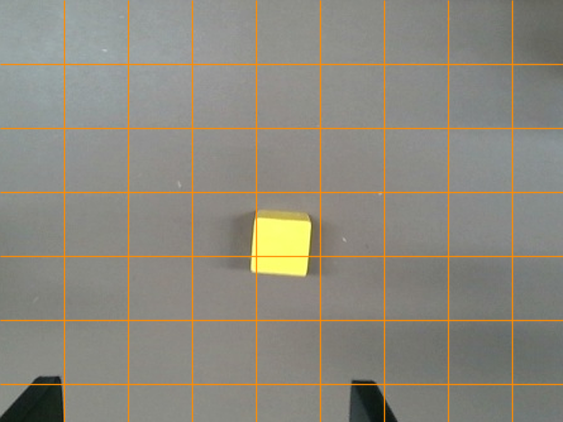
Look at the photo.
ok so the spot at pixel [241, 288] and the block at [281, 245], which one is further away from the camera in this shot The spot at pixel [241, 288]
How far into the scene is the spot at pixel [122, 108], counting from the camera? About 17.9 inches
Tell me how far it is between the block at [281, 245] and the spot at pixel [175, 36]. About 8.5 inches
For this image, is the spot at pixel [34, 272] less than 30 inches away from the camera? Yes
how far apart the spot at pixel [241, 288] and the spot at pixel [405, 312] About 6.4 inches
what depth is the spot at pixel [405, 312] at About 19.2 inches
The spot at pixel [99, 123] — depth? About 18.0 inches
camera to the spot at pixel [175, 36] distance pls About 17.5 inches
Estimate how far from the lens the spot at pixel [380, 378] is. About 19.6 inches
